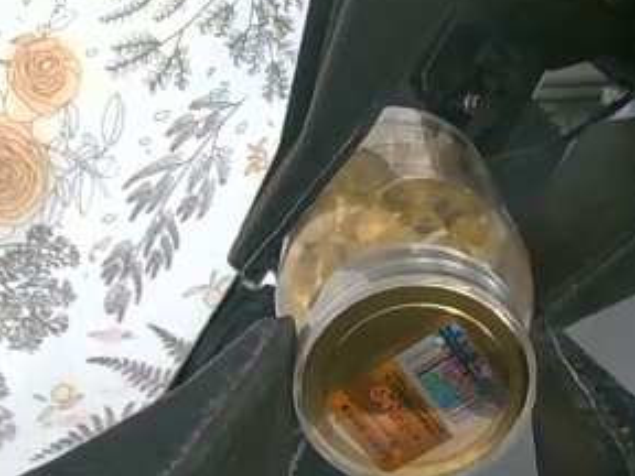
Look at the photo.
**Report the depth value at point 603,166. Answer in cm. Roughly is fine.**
19 centimetres

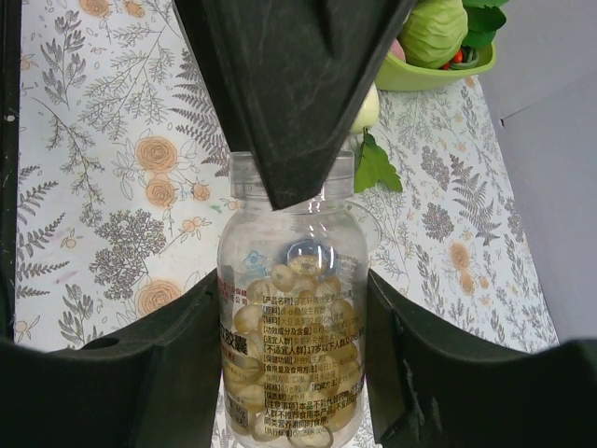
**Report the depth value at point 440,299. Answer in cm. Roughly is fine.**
49 centimetres

